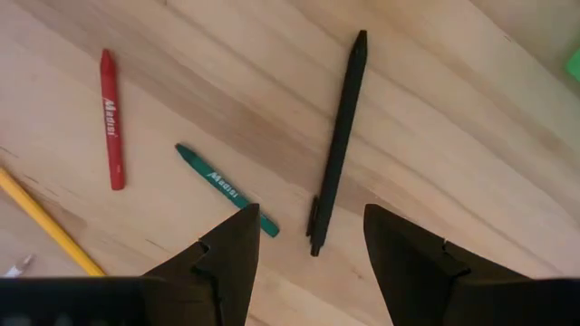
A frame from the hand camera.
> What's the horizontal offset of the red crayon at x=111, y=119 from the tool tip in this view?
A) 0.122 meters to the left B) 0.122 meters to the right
A)
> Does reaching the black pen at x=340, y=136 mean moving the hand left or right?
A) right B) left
A)
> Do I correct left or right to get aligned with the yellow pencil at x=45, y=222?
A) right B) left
B)
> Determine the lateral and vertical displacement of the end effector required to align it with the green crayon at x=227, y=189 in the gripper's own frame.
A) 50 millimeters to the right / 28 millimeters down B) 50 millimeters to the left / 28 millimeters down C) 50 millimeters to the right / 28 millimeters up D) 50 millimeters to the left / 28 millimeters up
B)
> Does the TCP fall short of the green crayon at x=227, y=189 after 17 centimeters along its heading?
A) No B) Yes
A)
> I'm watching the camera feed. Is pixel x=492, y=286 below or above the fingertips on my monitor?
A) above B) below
B)
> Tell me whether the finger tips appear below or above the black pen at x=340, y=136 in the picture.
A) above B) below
B)
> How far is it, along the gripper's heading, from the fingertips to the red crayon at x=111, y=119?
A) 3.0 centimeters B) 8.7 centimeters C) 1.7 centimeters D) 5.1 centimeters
B)
